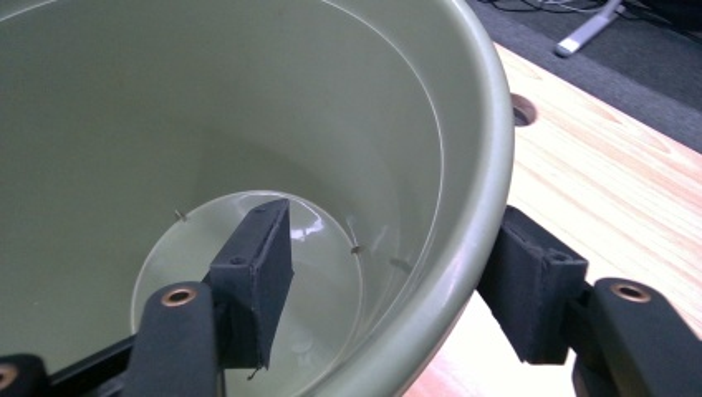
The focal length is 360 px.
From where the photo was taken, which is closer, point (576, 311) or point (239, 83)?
point (576, 311)

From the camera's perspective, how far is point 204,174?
0.21 meters

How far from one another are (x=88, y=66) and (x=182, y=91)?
0.04 meters

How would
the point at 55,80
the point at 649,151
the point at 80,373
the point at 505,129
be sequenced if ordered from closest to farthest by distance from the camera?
the point at 80,373 → the point at 505,129 → the point at 55,80 → the point at 649,151

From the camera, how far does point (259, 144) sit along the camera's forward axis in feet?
0.68

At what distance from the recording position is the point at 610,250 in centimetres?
29.5

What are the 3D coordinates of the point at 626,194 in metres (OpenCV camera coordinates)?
(0.252, -0.004, 0.326)

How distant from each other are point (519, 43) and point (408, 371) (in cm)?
176.5

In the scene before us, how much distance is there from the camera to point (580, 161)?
1.129 feet

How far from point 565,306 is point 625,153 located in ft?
1.22

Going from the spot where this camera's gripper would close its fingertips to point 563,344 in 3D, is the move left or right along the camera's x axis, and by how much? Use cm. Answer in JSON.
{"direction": "right", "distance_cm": 3.4}

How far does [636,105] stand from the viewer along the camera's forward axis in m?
1.36

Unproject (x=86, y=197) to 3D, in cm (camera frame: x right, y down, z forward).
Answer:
(-14.0, 0.0, 19.0)

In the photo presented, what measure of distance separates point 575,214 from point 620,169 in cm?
8.0

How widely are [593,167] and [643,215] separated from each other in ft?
0.19

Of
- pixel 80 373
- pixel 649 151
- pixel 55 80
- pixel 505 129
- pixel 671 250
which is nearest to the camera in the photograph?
pixel 80 373

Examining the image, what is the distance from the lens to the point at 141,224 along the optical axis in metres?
0.21

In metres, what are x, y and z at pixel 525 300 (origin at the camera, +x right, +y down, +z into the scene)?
(0.036, 0.021, 0.073)

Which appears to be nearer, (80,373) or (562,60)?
(80,373)

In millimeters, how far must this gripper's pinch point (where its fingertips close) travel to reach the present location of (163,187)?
152

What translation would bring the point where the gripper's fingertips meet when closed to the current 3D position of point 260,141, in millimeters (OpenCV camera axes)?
(-60, -39, 94)

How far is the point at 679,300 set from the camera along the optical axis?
0.28 metres

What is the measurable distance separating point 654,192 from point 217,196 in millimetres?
377

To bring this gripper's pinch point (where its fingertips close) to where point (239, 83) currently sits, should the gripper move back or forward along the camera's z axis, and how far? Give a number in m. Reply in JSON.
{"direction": "forward", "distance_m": 0.079}

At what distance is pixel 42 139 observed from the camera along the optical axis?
0.570 ft

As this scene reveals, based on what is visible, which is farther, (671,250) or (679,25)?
(679,25)

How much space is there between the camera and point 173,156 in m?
0.20
